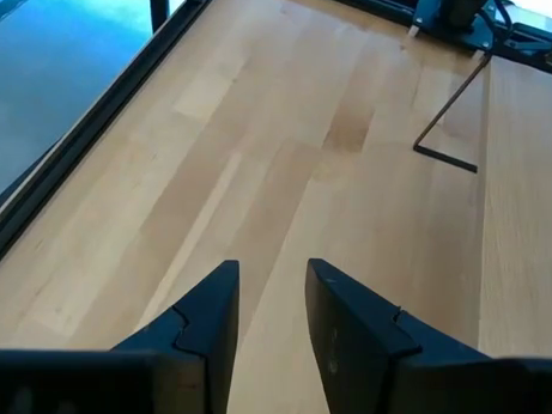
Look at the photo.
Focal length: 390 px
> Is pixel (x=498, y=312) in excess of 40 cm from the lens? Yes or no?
no
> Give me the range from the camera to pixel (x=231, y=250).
40 cm
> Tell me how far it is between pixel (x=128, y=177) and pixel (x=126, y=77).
15 cm
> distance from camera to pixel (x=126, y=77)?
48 cm
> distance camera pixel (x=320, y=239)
43 cm
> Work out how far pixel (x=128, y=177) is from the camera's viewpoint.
42 cm
